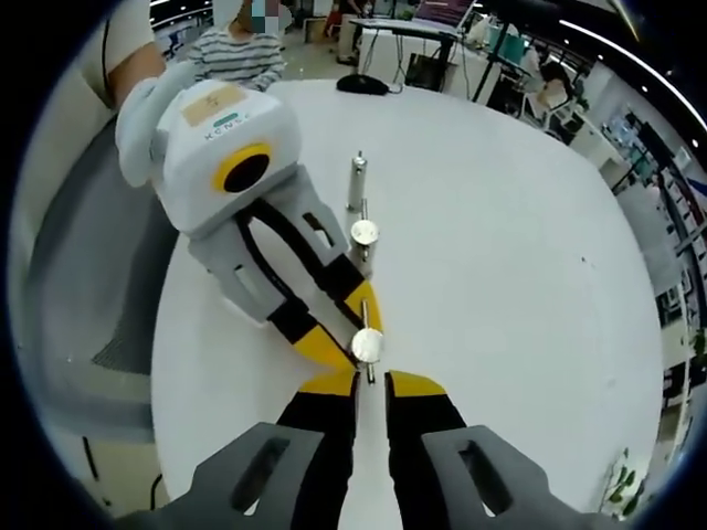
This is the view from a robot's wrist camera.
[request] How much further away from here is the point at (488, 138) than the point at (317, 210) in centimetres? Roughly is fine.
[reply] 24 centimetres
[request] how far apart the point at (488, 138) and the point at (391, 135)
(Unit: centimetres) Roughly is fine.
[reply] 22 centimetres
[request] Range to the point at (362, 258) in centimetres? Roughly is fine.
[reply] 16 centimetres
[request] How far is the point at (467, 393) from me, looking through this camera in centimetres? Roughly is fine.
[reply] 17 centimetres
